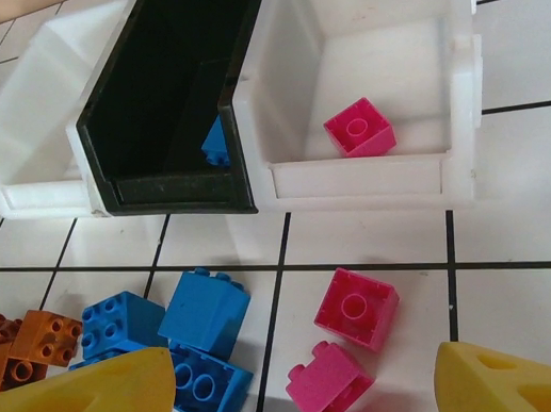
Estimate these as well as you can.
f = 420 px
### up or down, end-effector frame, gripper line to the black container at <171, 70>, how far
I need it in mm.
23 up

### up or down, end-effector frame, gripper line to the pink brick at <325, 386>, how far
I need it in mm.
82 down

### How distant is the blue lego at <209, 305> from the gripper fingertips, in mm? Digits only.
147

### State the lateral offset of the orange-brown brick at <45, 341> with respect to the gripper tips. I need it in mm.
165 left

### Still short of the pink brick at <325, 386> after the jaws advance 200 mm straight ahead? Reply YES or NO.
NO.

### Is the target, the pink brick at <325, 386>, left or right of where the fingers are?
right

